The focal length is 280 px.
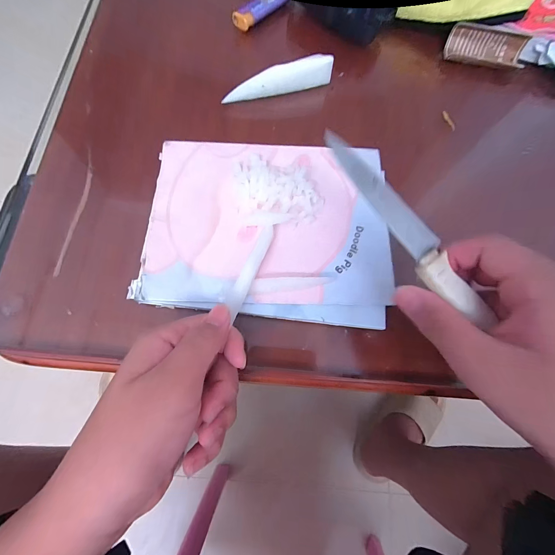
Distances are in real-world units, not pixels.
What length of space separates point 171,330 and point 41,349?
0.17m

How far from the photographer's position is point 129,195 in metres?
0.28

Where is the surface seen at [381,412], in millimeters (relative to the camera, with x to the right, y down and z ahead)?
(243, 316, 668)

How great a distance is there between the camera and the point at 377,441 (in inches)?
25.56

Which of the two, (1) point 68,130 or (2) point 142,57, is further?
(2) point 142,57

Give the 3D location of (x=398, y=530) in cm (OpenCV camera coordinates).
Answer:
(25.1, 52.6, 59.2)

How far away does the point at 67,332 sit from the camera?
0.26m

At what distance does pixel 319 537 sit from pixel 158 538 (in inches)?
13.94

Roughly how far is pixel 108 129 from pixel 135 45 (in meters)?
0.11

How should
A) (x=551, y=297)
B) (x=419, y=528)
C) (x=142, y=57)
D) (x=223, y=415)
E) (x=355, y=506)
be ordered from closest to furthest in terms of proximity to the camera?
(x=551, y=297)
(x=223, y=415)
(x=142, y=57)
(x=419, y=528)
(x=355, y=506)

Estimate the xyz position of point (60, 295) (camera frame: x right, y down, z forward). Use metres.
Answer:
(-0.191, 0.016, 0.251)

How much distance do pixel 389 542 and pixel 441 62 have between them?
844 mm

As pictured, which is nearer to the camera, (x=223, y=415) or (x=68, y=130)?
(x=223, y=415)

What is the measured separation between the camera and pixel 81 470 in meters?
0.13

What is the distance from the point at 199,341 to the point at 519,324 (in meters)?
0.16

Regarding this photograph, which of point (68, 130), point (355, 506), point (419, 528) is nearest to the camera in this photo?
point (68, 130)

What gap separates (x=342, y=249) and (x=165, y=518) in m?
0.74

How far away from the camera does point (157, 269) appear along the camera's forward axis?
0.21m

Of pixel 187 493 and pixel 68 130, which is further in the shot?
pixel 187 493

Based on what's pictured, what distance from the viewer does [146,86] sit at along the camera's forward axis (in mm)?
281

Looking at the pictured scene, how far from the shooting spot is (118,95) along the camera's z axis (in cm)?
27.6

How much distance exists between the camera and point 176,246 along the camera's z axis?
219 mm

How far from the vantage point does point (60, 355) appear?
0.852ft
